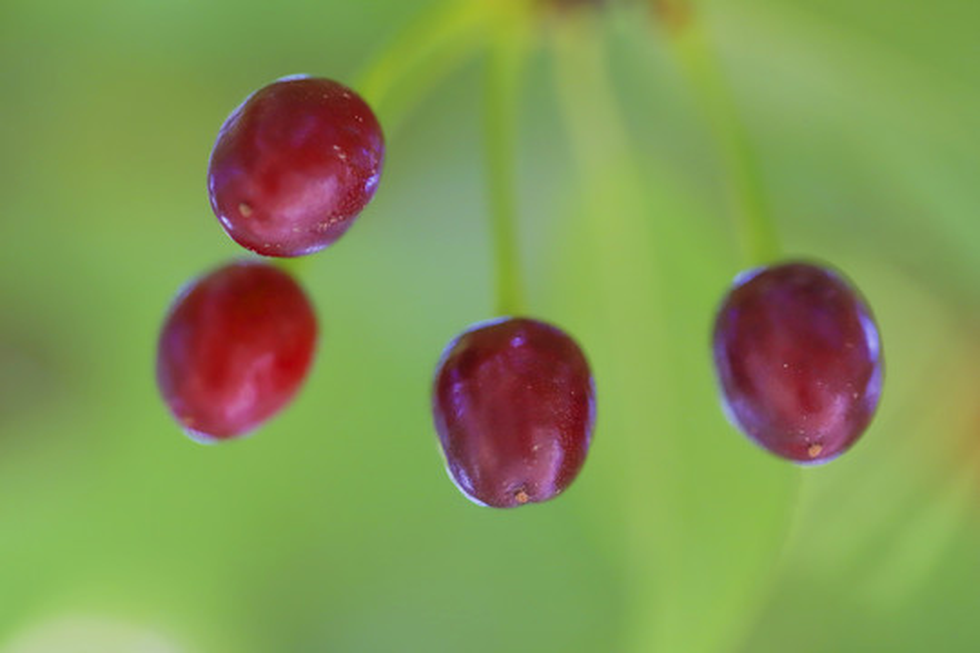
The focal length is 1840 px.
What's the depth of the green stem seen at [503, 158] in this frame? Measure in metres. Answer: 0.102 metres.
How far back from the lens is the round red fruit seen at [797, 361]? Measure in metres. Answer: 0.086 metres.
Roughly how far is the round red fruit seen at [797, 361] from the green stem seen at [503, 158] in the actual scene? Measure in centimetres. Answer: 2.4 centimetres.
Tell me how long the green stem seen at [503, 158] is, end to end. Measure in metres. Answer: 0.017 metres.
